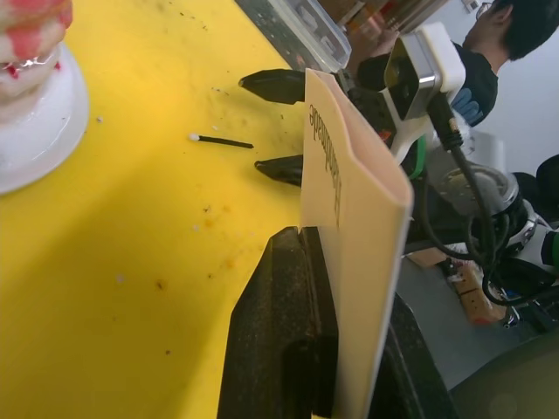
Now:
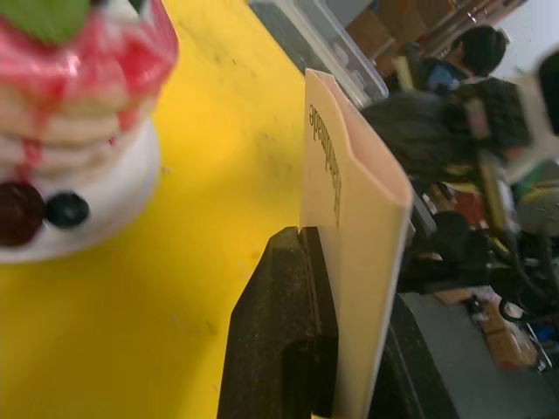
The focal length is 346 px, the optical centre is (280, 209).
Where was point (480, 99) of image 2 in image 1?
moved
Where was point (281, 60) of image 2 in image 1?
[237, 15]
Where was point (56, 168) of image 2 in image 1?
out of view
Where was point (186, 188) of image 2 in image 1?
[124, 139]
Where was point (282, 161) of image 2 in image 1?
[236, 116]
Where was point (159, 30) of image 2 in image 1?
out of view
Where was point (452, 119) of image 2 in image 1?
moved
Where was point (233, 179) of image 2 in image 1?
[180, 132]
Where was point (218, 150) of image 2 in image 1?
[163, 102]
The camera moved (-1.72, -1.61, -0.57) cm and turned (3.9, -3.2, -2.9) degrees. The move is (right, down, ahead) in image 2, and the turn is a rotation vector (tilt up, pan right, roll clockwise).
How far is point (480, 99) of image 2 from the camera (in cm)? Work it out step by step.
Same point in image 1: it moved, so can't triangulate
Depth ≈ 16.3 cm
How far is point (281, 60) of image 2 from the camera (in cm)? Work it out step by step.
Same point in image 1: (237, 15)
Lens distortion: small
Corrected for the turn = (237, 15) rotated by (-3.9, 3.2, 2.9) degrees = (267, 44)
Shift in y = 44 - 60 = -16 px
Pixels from centre = 44 - 209 = -165 px
Depth = (focal length · move down - pixels from centre · move ahead) / shift = (346 · (-1.61) - (-165) · (-0.57)) / (-16) = (-557.06 - 94.05) / (-16) = -651.11 / (-16) = 40.7 cm
